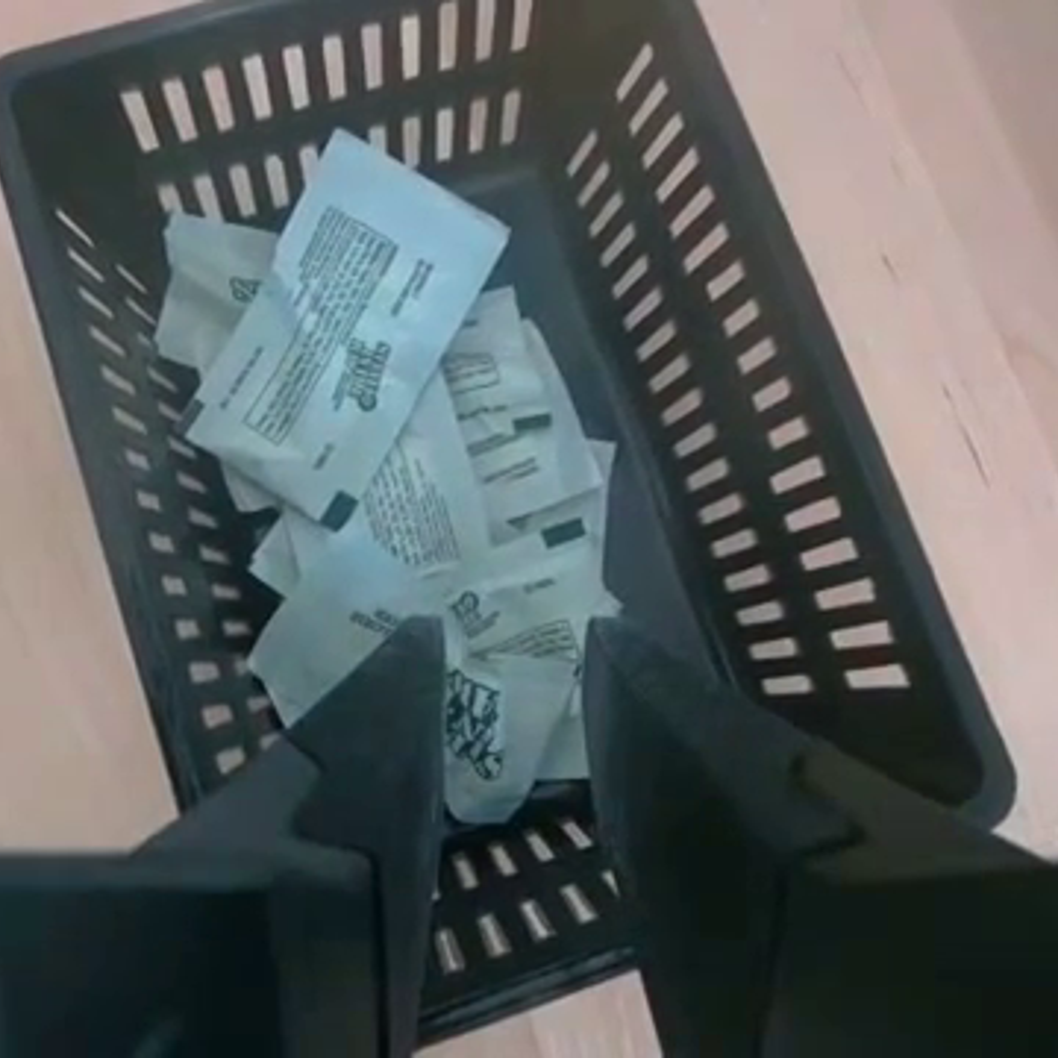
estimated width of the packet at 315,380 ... 0.033 m
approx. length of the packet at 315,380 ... 0.061 m
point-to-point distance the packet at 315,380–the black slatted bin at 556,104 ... 0.073 m
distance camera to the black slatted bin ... 0.185 m
